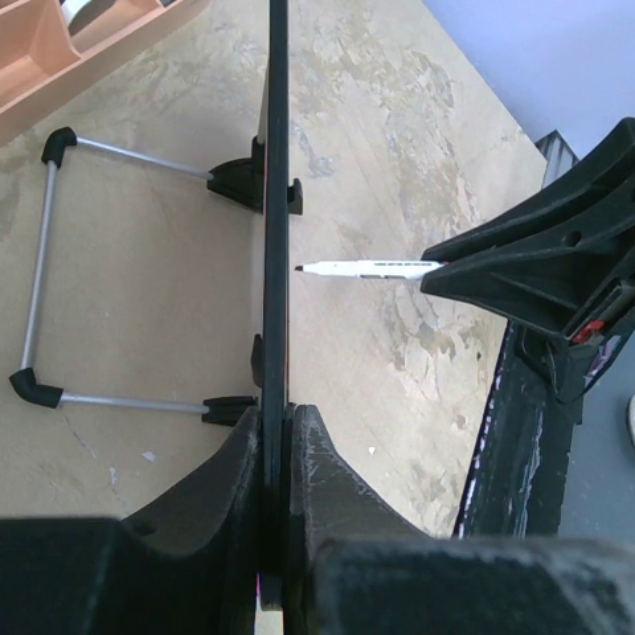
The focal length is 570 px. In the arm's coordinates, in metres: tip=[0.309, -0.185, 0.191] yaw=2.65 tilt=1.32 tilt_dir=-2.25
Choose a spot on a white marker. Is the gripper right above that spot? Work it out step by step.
White marker: at (418, 267)
Spot straight below the gripper: (90, 496)
Error right in the picture ≈ 0.127 m
Error up in the picture ≈ 0.120 m
Picture right, in the arm's axes = (cos(yaw), sin(yaw)) = (cos(2.65), sin(2.65)) = (-0.882, 0.472)
Picture up, in the arm's axes = (-sin(yaw), cos(yaw)) = (-0.472, -0.882)
Move = error right · picture right + error up · picture up = 0.127 · (-0.882, 0.472) + 0.120 · (-0.472, -0.882) = (-0.169, -0.046) m
New position = tip + move = (0.309, -0.185) + (-0.169, -0.046) = (0.140, -0.231) m
Length of the move = √((-0.169)² + (-0.046)²) = 0.175 m
Lined up (within 0.02 m)? 0.175 ≥ 0.02, so no
